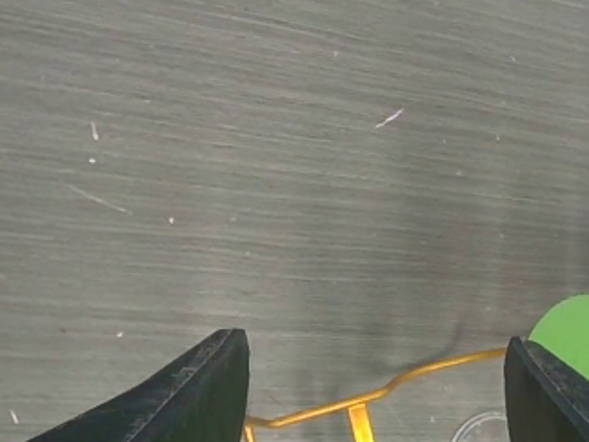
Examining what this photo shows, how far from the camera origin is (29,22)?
439mm

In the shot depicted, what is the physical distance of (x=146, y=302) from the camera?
429 millimetres

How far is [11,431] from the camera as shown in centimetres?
40.0

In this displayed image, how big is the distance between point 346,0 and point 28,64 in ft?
0.671

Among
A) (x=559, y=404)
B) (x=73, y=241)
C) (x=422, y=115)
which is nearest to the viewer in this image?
(x=559, y=404)

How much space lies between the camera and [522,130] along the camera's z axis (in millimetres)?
510

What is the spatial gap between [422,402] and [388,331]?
0.053 metres

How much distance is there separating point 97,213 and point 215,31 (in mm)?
136

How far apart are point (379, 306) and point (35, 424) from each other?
0.213 meters

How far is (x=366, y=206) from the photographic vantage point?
0.471 meters

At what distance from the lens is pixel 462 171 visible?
49.3 cm

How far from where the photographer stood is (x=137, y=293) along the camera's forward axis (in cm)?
42.8

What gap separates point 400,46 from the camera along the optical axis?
497mm

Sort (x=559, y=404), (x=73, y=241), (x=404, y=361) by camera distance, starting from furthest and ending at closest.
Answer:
(x=404, y=361)
(x=73, y=241)
(x=559, y=404)

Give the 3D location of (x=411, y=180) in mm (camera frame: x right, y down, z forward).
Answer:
(80, -27, 482)

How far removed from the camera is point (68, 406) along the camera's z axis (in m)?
0.409

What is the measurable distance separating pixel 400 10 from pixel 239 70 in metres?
0.126

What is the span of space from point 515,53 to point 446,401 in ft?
0.847

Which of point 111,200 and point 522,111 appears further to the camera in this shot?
point 522,111

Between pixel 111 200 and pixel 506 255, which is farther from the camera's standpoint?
pixel 506 255

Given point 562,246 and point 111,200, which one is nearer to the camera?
point 111,200

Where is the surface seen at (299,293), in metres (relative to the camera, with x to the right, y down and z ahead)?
(0.004, 0.046, 0.451)

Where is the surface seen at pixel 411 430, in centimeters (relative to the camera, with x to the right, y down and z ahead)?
(7.7, 13.7, 45.4)
